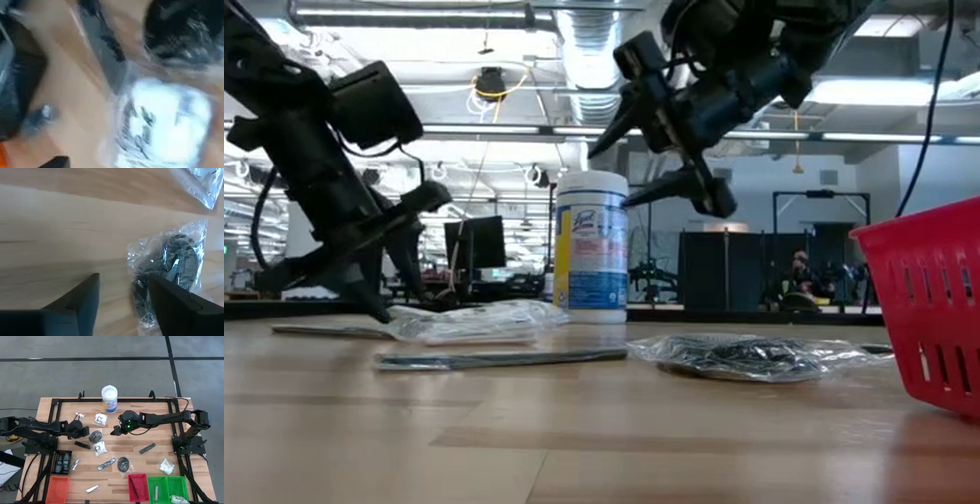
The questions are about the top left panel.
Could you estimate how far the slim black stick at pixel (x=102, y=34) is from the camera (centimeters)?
34.7 cm
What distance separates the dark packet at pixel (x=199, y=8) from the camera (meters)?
0.251 m
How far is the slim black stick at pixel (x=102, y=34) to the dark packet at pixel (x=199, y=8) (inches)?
4.7 in
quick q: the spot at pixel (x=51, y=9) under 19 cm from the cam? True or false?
false
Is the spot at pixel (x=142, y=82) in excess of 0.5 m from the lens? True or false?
false
